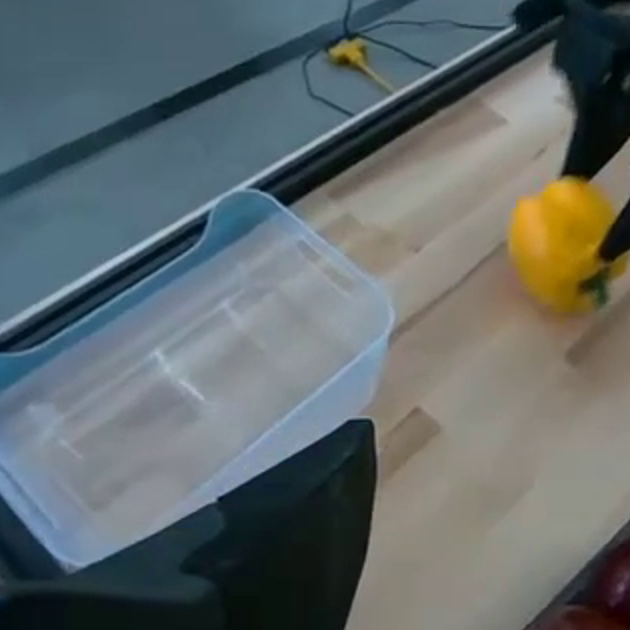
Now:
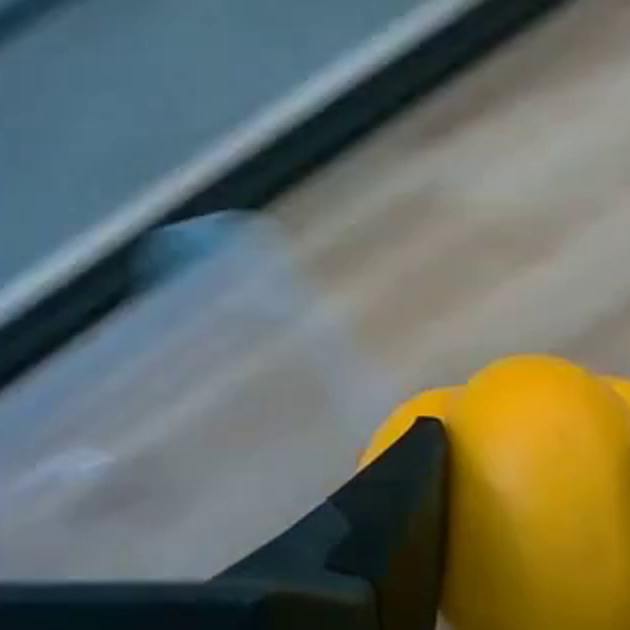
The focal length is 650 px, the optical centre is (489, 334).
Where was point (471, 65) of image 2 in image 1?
[375, 148]
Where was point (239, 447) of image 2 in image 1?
[251, 357]
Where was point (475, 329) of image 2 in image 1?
[398, 278]
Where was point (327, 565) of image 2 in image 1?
on the gripper
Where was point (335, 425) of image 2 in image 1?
[316, 337]
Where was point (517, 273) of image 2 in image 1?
[419, 247]
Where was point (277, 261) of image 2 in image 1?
[266, 253]
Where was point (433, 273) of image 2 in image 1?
[368, 251]
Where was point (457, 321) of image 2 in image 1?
[386, 275]
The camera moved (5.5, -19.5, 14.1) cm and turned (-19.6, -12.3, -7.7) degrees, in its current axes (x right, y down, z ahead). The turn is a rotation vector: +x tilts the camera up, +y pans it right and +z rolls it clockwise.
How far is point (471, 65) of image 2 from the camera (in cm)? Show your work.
Same point in image 1: (375, 148)
Lens distortion: small
Without the rotation = (375, 148) rotated by (19.6, 12.3, 7.7) degrees = (556, -134)
Shift in y = -134 - 65 = -199 px
Pixels from centre = -134 - 334 = -468 px
Depth = (focal length * move down - pixels from centre * move ahead) / shift = (650 * (-19.5) - (-468) * 14.1) / (-199) = (-12675 - (-6598.8)) / (-199) = -6076.2 / (-199) = 30.5 cm
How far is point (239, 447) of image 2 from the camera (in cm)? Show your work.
Same point in image 1: (251, 357)
Lens distortion: small
Without the rotation = (251, 357) rotated by (19.6, 12.3, 7.7) degrees = (406, 109)
Shift in y = 109 - 447 = -338 px
Pixels from centre = 109 - 334 = -225 px
Depth = (focal length * move down - pixels from centre * move ahead) / shift = (650 * (-19.5) - (-225) * 14.1) / (-338) = (-12675 - (-3172.5)) / (-338) = -9502.5 / (-338) = 28.1 cm
